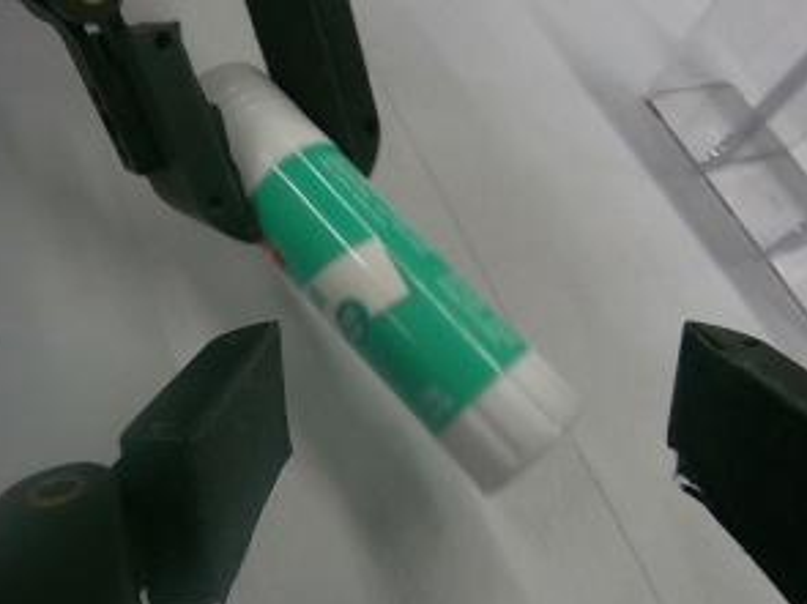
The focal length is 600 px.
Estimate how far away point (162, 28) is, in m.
0.092
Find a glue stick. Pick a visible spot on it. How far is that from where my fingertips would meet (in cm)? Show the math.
Where the fingertips would meet: pixel (472, 362), depth ≈ 11.2 cm
Glue stick: pixel (452, 359), depth ≈ 10.4 cm
Forward = object depth − fingertip depth = 10.4 − 11.2 = -0.8 cm
Right of the fingertips ≈ -0.4 cm
Down from the fingertips ≈ -0.1 cm
Total distance = √(forward² + right² + down²) = √((-0.8)² + (-0.4)² + (-0.1)²) = 0.9 cm
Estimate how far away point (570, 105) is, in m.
0.234
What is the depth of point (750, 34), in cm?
20.6
